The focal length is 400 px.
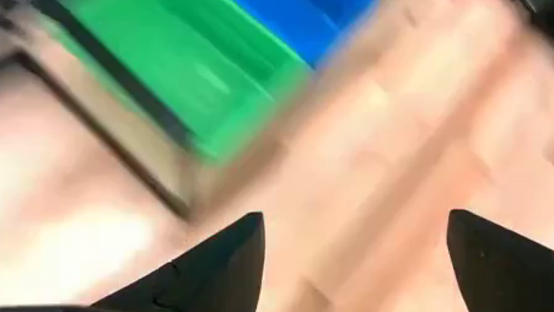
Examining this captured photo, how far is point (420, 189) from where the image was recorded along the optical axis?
0.443 meters

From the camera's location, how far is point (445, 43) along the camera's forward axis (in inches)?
21.38

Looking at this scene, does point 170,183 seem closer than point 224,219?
Yes

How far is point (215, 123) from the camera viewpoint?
13.71 inches

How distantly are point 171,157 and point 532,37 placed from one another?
0.587m

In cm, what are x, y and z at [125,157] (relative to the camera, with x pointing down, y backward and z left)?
(0.2, -38.2, 13.8)

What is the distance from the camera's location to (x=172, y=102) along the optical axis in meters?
0.347

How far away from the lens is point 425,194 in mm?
442

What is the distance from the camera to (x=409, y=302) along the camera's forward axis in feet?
1.280

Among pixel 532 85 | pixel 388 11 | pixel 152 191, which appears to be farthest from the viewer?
pixel 532 85

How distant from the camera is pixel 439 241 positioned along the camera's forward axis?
1.388ft

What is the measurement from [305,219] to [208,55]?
0.593 ft

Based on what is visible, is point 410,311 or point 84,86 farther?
point 410,311

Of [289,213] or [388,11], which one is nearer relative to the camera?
[289,213]

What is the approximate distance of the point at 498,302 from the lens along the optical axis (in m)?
0.077

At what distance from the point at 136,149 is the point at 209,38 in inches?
4.57

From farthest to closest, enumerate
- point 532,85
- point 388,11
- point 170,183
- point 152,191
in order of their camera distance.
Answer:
point 532,85 → point 388,11 → point 152,191 → point 170,183

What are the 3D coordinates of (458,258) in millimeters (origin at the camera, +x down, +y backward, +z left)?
(26, -95, -45)

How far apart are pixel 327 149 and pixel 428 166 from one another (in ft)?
0.416

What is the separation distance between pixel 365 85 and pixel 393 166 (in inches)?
4.25

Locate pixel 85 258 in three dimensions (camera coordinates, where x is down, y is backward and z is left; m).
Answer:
(0.085, -0.345, 0.157)

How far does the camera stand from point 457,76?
0.523m

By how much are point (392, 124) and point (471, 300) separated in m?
0.397
